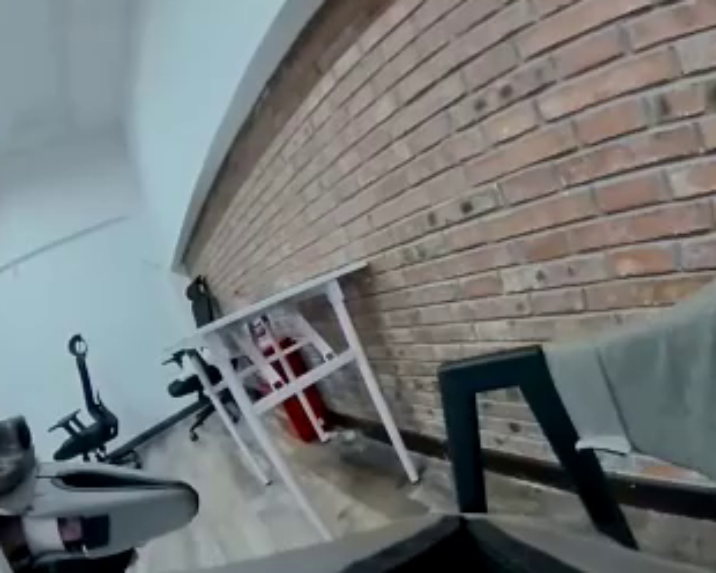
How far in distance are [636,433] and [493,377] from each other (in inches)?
5.51

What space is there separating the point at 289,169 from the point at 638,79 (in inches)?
43.29

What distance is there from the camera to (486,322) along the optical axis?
77.9 cm

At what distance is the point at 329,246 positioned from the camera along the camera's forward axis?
1.230m

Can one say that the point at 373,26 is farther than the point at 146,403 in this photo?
No

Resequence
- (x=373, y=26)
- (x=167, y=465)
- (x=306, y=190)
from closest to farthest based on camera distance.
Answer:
(x=373, y=26), (x=306, y=190), (x=167, y=465)

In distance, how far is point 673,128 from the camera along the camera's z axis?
36.4 cm

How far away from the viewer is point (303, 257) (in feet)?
4.615

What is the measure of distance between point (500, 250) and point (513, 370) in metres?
0.456

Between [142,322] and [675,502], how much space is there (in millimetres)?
4070

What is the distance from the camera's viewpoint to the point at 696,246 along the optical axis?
1.230 feet

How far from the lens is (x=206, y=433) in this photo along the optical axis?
265.6 cm

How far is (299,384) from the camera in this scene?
0.925 meters

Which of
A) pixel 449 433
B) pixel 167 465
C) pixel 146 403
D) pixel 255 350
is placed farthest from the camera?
pixel 146 403

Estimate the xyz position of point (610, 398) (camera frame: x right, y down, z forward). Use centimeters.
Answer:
(20.4, 8.8, 22.3)

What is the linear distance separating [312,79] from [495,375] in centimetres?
103.0

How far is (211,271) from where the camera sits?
2.752 m

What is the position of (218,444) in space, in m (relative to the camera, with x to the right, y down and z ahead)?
(-1.023, 1.059, 2.310)

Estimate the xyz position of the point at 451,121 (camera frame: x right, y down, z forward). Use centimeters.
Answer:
(17.8, -34.8, 68.8)

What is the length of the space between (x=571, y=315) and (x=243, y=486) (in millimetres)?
1684

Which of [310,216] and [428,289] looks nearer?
[428,289]

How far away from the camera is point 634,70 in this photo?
0.386m
